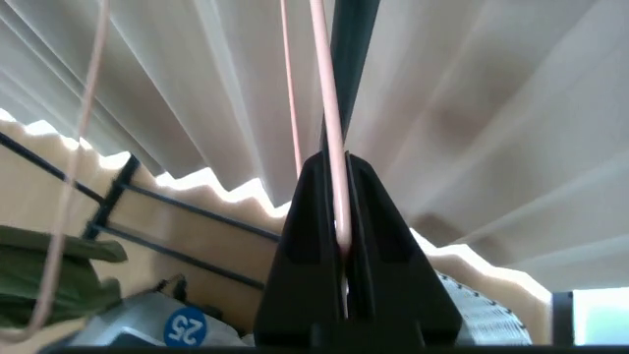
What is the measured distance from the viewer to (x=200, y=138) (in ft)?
2.64

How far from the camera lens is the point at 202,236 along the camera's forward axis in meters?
1.03

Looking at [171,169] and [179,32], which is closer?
[179,32]

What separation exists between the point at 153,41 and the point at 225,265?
0.70m

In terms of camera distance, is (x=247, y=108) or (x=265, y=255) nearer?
(x=247, y=108)

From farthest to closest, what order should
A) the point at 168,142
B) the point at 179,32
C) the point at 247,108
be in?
the point at 168,142 → the point at 247,108 → the point at 179,32

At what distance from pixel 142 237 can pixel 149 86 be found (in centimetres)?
56.8

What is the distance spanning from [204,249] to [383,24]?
2.849 feet

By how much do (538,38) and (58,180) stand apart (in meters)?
1.39

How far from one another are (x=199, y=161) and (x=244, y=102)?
0.48 metres

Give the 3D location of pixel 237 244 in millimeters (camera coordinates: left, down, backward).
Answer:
(240, 215, -1026)

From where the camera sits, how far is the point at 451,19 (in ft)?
1.22

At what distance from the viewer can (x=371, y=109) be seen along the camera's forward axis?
0.56 metres

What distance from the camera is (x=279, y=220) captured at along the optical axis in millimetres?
1058

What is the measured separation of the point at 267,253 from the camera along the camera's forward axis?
1.02 metres

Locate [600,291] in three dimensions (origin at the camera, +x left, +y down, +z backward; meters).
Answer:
(-0.760, 0.305, -0.853)

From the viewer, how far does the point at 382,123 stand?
1.936ft

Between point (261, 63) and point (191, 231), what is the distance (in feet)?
2.31

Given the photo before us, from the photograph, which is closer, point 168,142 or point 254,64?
point 254,64

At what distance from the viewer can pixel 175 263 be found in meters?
1.01

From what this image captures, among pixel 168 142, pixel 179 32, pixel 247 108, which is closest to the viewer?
pixel 179 32

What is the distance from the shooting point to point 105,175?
3.610ft

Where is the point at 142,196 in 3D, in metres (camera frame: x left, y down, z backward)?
(0.567, 0.066, -1.074)
